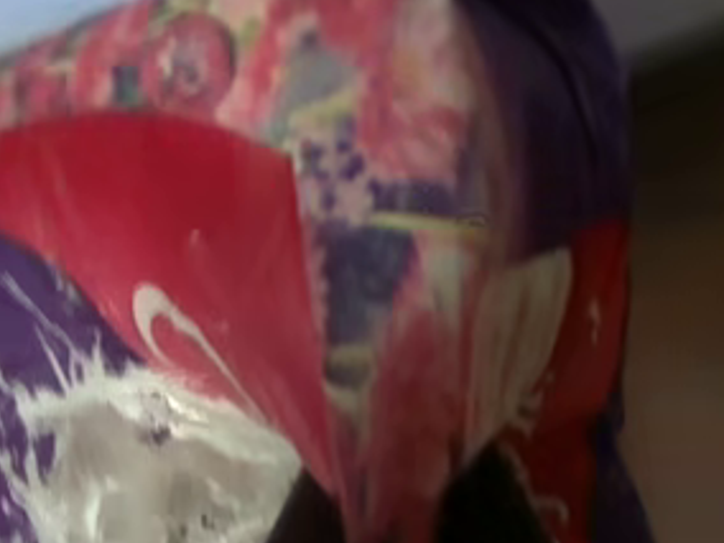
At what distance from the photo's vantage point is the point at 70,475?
154mm

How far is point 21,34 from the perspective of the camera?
21.9 centimetres

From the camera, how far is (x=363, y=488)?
78 mm

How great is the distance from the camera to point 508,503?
74 mm

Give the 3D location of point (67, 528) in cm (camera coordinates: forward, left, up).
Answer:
(15.6, 5.3, -4.6)

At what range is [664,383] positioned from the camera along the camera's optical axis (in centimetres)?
25.0

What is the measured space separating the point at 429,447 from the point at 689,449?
19.0 centimetres

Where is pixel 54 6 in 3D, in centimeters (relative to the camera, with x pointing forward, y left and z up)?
(20.9, 7.9, 6.8)

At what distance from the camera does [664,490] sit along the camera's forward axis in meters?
0.245

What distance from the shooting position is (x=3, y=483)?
161 millimetres

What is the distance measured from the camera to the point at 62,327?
0.150m

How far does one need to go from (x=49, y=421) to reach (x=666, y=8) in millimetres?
197

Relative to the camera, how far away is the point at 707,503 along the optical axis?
23.8 centimetres

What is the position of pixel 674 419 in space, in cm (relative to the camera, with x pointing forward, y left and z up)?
(24.7, -9.3, -4.4)

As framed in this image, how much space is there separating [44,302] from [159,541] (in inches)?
1.83
